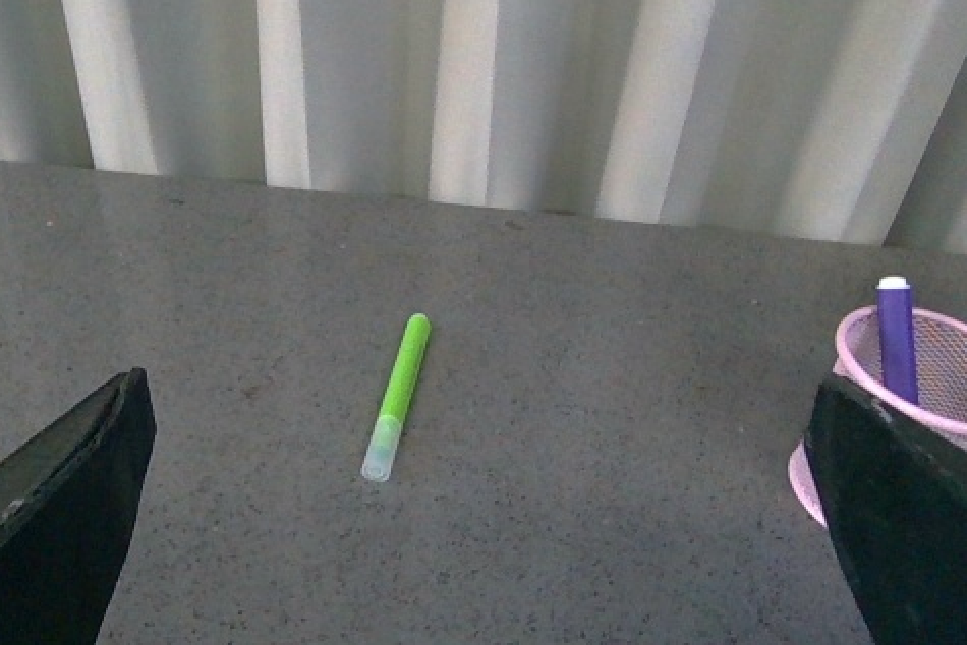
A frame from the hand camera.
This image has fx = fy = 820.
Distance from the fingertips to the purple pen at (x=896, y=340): 39 cm.
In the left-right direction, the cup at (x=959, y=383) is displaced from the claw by 29 cm to the right.
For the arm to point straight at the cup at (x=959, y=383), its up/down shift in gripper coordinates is 21 cm down.
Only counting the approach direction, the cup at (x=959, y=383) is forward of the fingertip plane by 25 cm.
